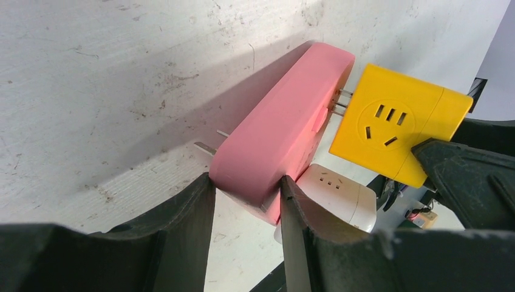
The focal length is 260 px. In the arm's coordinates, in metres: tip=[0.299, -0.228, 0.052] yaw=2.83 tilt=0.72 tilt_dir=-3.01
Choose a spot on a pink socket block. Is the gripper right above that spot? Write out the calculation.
Pink socket block: at (267, 150)
Spot straight below the gripper: (207, 144)
Gap right in the image ≈ 0.003 m
Gap up in the image ≈ 0.025 m (measured in the arm's xy plane; from this camera angle, the point appears below the landing spot)
Image right, in the arm's axes = (cos(yaw), sin(yaw)) = (cos(2.83), sin(2.83)) = (-0.952, 0.307)
Image up, in the arm's axes = (-sin(yaw), cos(yaw)) = (-0.307, -0.952)
Move = gap right × image right + gap up × image up = 0.003 × (-0.952, 0.307) + 0.025 × (-0.307, -0.952) = (-0.011, -0.023) m
Goal = tip + move = (0.299, -0.228) + (-0.011, -0.023) = (0.288, -0.251) m
Length of the move = √((-0.011)² + (-0.023)²) = 0.025 m
Lined up (within 0.02 m)? 0.025 ≥ 0.02, so no
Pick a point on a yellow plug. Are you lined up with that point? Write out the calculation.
Yellow plug: at (404, 111)
Spot straight below the gripper: (207, 144)
Gap right in the image ≈ 0.082 m
Gap up in the image ≈ 0.034 m
Image right, in the arm's axes = (cos(yaw), sin(yaw)) = (cos(2.83), sin(2.83)) = (-0.952, 0.307)
Image up, in the arm's axes = (-sin(yaw), cos(yaw)) = (-0.307, -0.952)
Move = gap right × image right + gap up × image up = 0.082 × (-0.952, 0.307) + 0.034 × (-0.307, -0.952) = (-0.089, -0.007) m
Goal = tip + move = (0.299, -0.228) + (-0.089, -0.007) = (0.210, -0.235) m
Length of the move = √((-0.089)² + (-0.007)²) = 0.089 m
Lined up (within 0.02 m)? 0.089 ≥ 0.02, so no
